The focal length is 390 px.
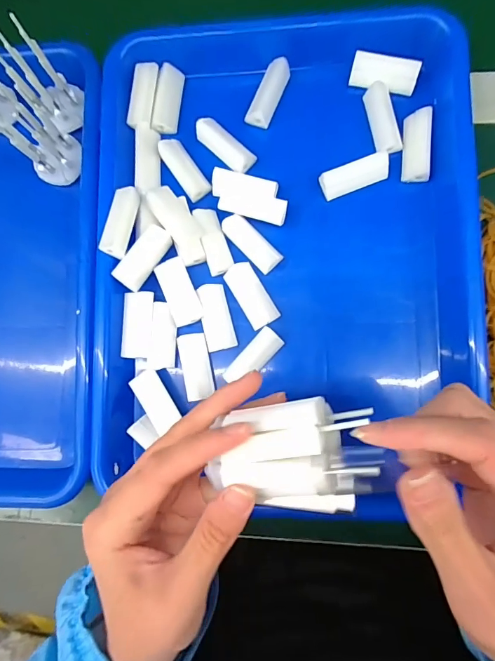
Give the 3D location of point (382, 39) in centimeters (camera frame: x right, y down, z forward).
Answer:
(9.4, -20.3, 27.5)

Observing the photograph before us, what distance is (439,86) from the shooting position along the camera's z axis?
0.268 meters

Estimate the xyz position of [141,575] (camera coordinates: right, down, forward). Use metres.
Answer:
(-0.046, 0.107, 0.172)

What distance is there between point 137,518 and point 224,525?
0.125 feet

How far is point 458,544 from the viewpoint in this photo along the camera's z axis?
0.455 ft

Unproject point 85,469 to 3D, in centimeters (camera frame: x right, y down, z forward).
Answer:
(-10.6, 9.1, 25.9)

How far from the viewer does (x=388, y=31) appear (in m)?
0.271

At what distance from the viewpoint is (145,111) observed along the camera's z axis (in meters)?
0.283

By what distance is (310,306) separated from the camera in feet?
0.898

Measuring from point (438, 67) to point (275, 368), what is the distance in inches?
9.09

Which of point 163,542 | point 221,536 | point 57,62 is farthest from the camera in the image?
point 57,62

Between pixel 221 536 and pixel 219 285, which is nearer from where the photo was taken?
pixel 221 536

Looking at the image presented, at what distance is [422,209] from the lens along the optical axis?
27.2cm

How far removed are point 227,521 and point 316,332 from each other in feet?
0.470

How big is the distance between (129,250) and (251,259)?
8.4 cm

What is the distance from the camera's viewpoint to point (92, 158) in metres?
0.280

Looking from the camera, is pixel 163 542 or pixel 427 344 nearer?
pixel 163 542

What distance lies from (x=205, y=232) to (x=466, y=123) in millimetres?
184

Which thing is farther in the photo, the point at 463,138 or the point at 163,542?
the point at 463,138

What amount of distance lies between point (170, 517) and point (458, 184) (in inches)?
10.42

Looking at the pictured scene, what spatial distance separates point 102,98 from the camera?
0.280 metres

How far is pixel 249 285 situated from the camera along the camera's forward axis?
0.905 feet

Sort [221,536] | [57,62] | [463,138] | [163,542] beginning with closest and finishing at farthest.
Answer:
[221,536], [163,542], [463,138], [57,62]
